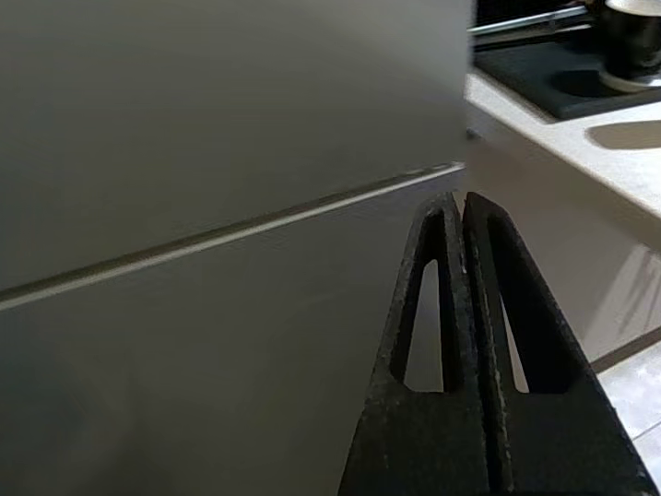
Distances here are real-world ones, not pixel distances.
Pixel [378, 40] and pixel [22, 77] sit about 12.0 in from each other.
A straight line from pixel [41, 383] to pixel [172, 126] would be 11.6 in long.
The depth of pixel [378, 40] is 22.8 in.
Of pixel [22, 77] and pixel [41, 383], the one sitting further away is pixel [41, 383].
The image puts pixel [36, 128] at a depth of 19.9 in.
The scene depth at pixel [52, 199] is 21.3 in.
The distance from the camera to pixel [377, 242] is 28.5 in.
